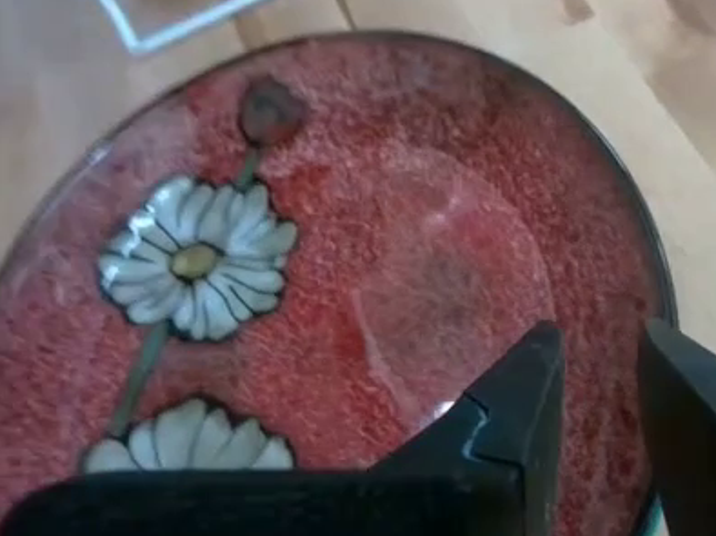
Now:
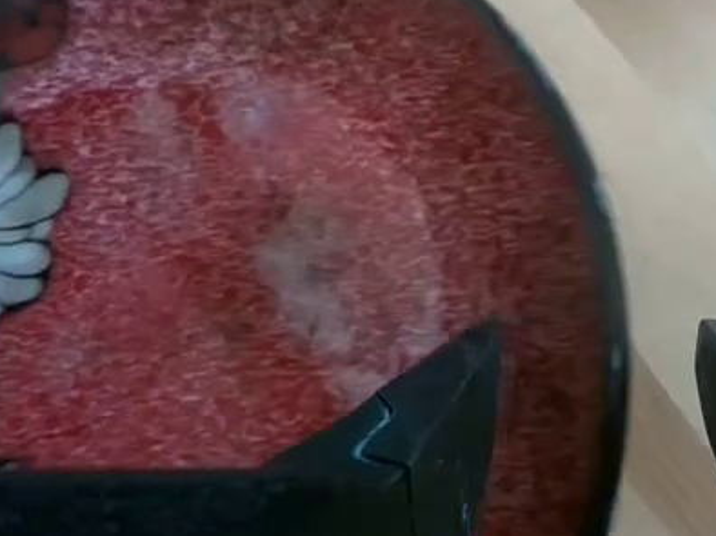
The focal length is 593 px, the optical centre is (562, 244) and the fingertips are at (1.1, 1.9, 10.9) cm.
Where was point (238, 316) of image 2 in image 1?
[407, 337]
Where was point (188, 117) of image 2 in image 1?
[379, 191]
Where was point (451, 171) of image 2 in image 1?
[562, 249]
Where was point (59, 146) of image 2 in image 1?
[292, 204]
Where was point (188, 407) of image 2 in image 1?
[369, 395]
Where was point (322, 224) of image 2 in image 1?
[468, 277]
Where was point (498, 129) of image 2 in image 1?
[599, 223]
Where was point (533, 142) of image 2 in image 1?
[623, 236]
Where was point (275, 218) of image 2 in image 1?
[436, 270]
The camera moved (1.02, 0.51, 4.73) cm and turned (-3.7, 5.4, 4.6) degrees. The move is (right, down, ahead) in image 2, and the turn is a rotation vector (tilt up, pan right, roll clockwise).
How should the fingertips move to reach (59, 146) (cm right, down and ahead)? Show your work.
Match in image 1: (292, 204)
Lens distortion: small
Without the rotation = (292, 204) rotated by (3.7, -5.4, -4.6) degrees = (215, 188)
Shift in x = 215 - 59 = 156 px
Pixels from centre = 215 - 562 = -347 px
Depth = (focal length * move right - pixels from centre * move ahead) / shift = (593 * 1.02 - (-347) * 4.73) / 156 = (604.86 - (-1641.31)) / 156 = 2246.17 / 156 = 14.4 cm
Right of the camera ~ -12.4 cm
Down from the camera ~ -2.4 cm
From the fingertips = (right, down, depth) - fingertips = (-12.4, -2.4, 14.4) - (1.1, 1.9, 10.9) = (-13.5, -4.3, 3.5) cm
If I closed now, would that point be between the fingertips? no
